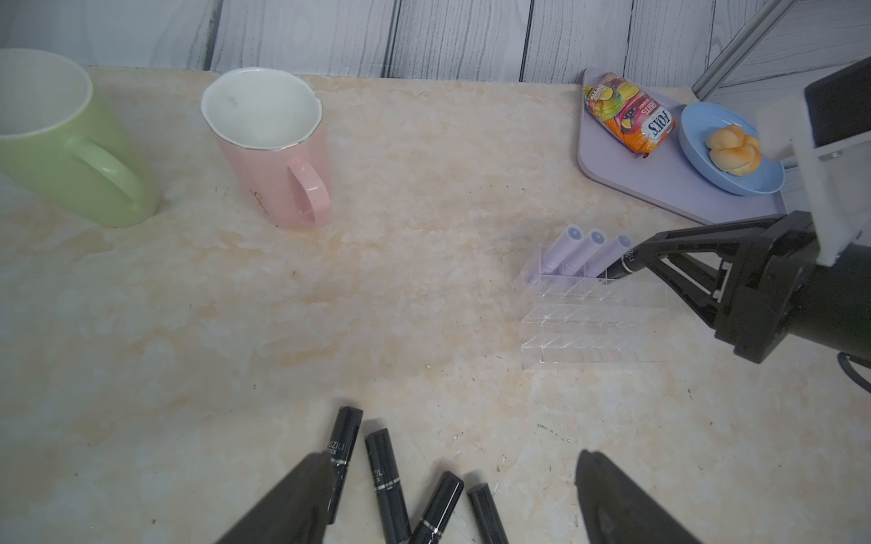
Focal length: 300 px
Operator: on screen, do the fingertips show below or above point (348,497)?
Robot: Above.
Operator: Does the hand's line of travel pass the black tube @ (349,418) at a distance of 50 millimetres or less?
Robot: No.
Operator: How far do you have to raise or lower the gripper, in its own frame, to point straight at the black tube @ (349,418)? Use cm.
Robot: down by 10.9
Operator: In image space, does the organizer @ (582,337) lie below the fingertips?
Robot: No.
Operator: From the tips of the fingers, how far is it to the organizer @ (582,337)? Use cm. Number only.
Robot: 28.4
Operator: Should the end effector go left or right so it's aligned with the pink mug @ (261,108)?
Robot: left
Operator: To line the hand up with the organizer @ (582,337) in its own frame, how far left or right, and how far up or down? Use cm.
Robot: right by 15.0 and down by 10.9
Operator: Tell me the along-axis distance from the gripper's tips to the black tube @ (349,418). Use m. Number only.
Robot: 0.111
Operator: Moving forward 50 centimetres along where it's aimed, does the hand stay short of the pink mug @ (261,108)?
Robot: No.
